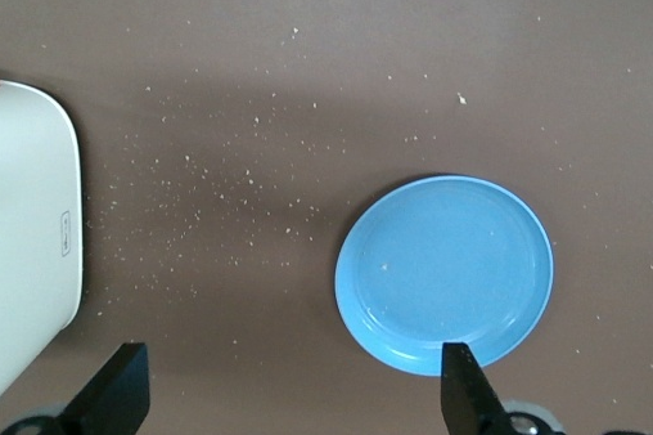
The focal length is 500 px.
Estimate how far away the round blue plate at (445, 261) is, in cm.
45.4
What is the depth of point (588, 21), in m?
0.419
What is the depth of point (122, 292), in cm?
46.6
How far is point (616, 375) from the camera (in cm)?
50.8
